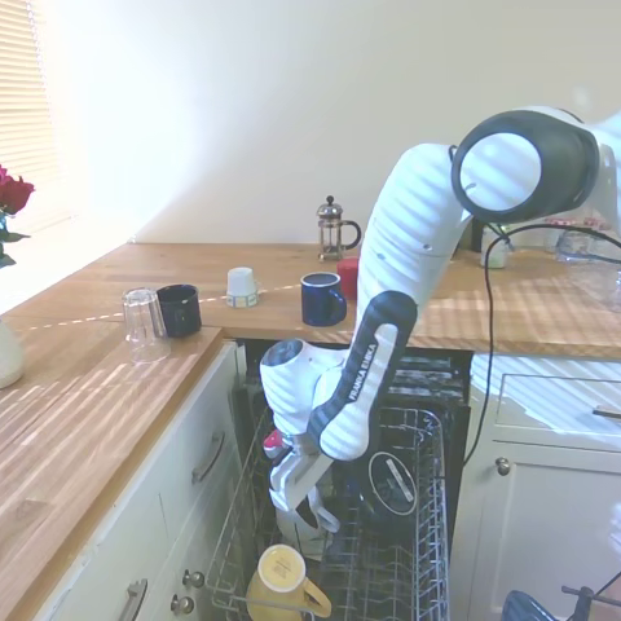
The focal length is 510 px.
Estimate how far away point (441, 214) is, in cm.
56.5
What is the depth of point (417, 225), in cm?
57.3
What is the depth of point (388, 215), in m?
0.588
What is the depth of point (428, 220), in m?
0.568
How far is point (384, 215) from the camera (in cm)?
59.3
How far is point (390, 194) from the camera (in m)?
0.586
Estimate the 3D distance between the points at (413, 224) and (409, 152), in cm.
8.4
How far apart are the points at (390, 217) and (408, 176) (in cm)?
4.9
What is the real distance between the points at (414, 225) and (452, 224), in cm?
4.3
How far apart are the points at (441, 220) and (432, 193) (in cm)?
3.3
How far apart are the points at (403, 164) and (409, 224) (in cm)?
6.7
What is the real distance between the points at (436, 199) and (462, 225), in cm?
5.3
